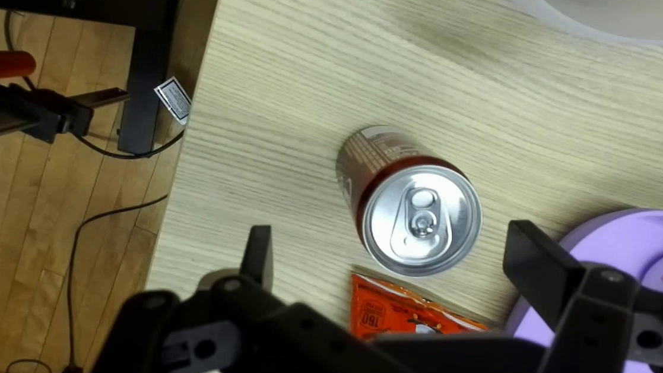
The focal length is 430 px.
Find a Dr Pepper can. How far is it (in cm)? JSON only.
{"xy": [413, 201], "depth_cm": 19.1}
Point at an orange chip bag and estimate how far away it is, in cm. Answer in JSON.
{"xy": [389, 309], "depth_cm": 30.0}
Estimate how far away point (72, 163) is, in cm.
102.7
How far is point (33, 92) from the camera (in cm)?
30.7
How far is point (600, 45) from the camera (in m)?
0.274
